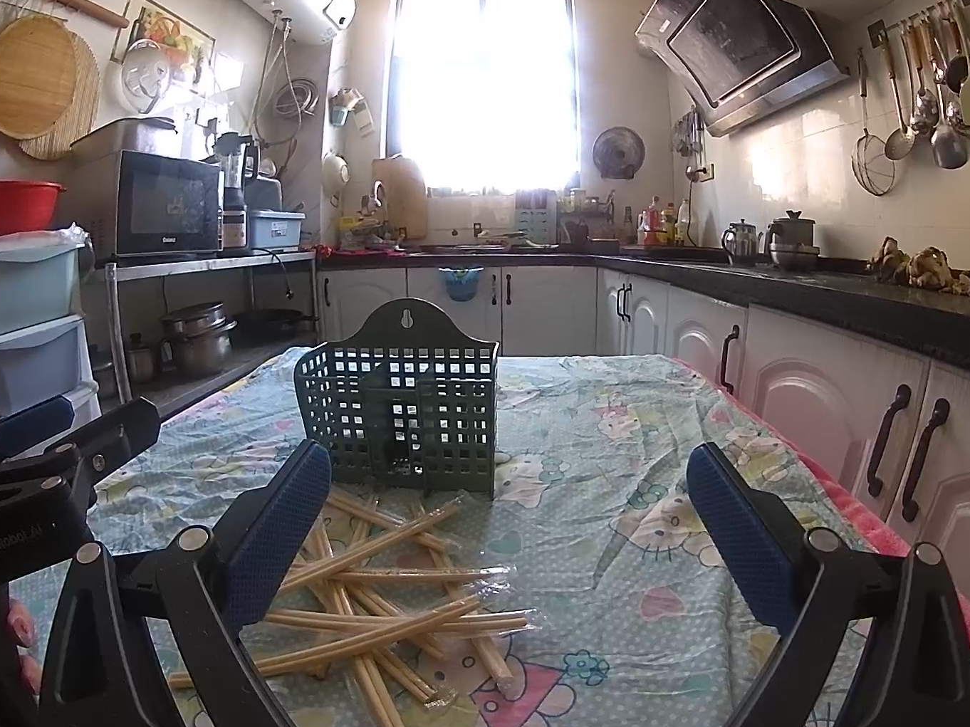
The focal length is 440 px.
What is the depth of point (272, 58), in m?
1.56
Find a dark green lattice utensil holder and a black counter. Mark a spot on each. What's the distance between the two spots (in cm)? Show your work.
Dark green lattice utensil holder: pixel (407, 417), depth ≈ 35.4 cm
Black counter: pixel (870, 300), depth ≈ 33.3 cm
Offset across the image ≈ 46.5 cm
Depth offset = 35.4 − 33.3 = 2.1 cm
Total distance = √(offset across the image² + depth offset²) = √(46.5² + 2.1²) = 46.5 cm
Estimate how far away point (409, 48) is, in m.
2.27
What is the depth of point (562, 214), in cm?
225.9
